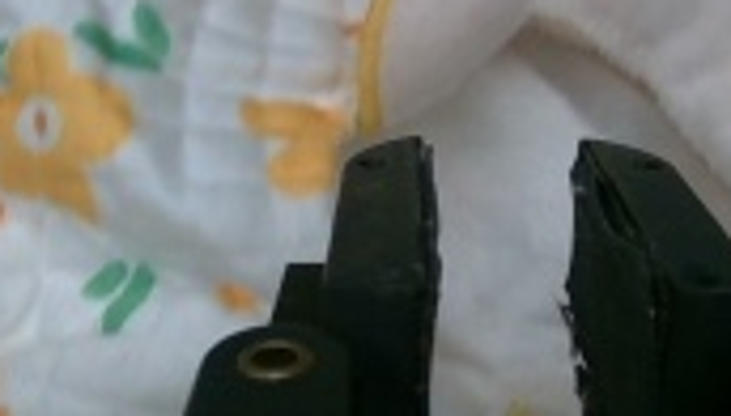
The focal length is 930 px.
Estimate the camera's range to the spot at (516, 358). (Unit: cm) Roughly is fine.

approximately 14 cm

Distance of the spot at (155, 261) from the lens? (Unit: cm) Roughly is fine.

approximately 14 cm

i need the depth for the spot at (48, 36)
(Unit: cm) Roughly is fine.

approximately 14 cm

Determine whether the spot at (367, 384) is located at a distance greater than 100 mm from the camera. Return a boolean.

false

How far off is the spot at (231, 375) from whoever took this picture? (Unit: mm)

approximately 68 mm

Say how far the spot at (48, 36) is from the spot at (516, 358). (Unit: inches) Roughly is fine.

approximately 3 in

